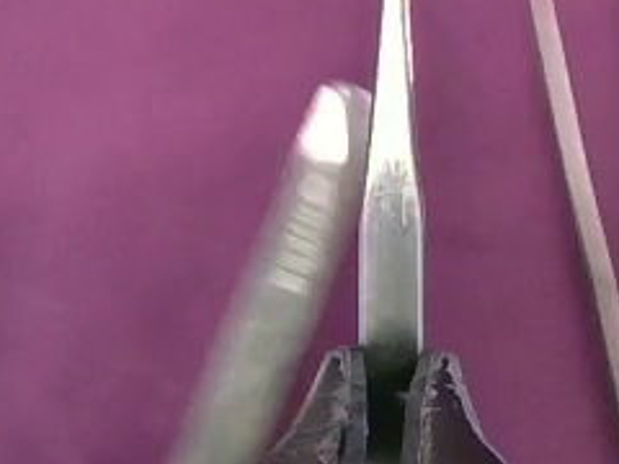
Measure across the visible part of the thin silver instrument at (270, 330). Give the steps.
Actual size ~ 1.3 cm
Edge pixels: (228, 314), (305, 344)
Size in pixels = sqrt((305 - 228)**2 + (344 - 314)**2) = 83 px
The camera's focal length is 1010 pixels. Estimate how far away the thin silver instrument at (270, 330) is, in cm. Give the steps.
Depth = focal length * actual size / size in pixels = 1010 * 1.3 / 83 = 15.8 cm
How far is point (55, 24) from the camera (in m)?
0.146
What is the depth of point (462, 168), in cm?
16.2
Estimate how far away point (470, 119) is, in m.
0.162
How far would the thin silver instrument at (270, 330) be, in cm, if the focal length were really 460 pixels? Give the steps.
Depth = focal length * actual size / size in pixels = 460 * 1.3 / 83 = 7.2 cm
